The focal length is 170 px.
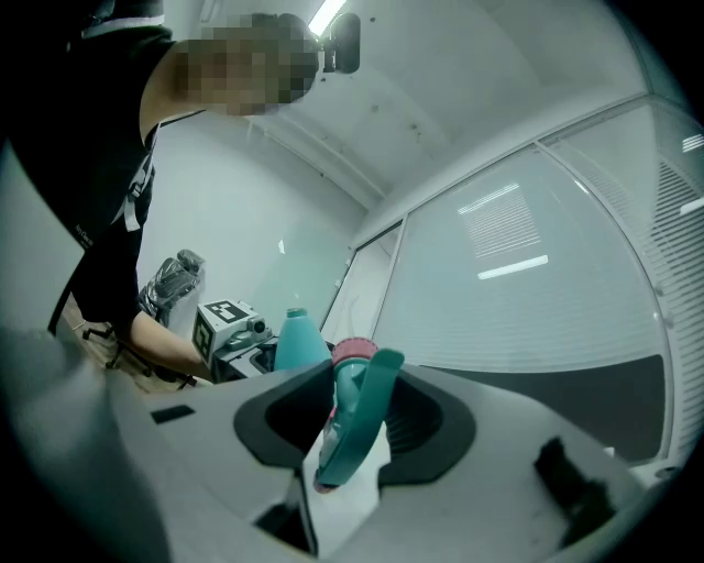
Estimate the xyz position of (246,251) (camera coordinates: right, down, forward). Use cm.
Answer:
(-120.1, -29.9, 168.3)

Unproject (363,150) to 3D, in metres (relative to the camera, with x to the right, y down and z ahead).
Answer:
(0.163, -1.990, 2.213)

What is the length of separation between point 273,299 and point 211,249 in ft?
2.935

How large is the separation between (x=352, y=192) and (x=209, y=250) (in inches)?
89.66

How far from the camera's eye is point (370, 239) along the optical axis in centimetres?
215.4

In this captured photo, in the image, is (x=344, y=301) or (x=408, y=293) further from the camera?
(x=344, y=301)

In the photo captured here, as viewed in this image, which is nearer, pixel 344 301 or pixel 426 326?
pixel 426 326

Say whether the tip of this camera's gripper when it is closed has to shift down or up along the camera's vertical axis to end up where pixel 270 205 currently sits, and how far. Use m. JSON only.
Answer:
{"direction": "up", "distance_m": 0.992}

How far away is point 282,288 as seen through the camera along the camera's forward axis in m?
1.819

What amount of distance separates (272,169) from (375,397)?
2779 millimetres

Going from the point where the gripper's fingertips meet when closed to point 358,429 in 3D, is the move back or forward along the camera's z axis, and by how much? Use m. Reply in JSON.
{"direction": "back", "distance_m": 0.039}

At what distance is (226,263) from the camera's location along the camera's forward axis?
5.050 feet

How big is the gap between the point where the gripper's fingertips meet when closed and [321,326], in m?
1.982

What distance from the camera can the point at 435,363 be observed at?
630 millimetres

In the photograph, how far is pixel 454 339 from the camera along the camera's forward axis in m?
0.624

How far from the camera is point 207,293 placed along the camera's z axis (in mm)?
1377

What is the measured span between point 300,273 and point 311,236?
0.528 metres

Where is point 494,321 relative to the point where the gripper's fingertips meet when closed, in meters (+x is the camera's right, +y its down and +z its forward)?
(0.560, 0.120, 0.417)

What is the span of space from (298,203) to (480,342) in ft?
7.890

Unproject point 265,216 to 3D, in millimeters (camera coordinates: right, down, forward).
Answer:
(-1091, -769, 1864)

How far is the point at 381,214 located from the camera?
2.213 m

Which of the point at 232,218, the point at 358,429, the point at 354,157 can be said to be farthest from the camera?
the point at 354,157

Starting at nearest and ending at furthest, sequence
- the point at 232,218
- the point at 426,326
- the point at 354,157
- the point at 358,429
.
the point at 358,429, the point at 426,326, the point at 232,218, the point at 354,157

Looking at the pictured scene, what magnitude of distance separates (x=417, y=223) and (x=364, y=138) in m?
1.826

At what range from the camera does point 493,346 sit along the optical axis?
18.52 inches

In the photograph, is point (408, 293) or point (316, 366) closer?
point (316, 366)

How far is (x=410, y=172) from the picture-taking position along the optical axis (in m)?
2.292
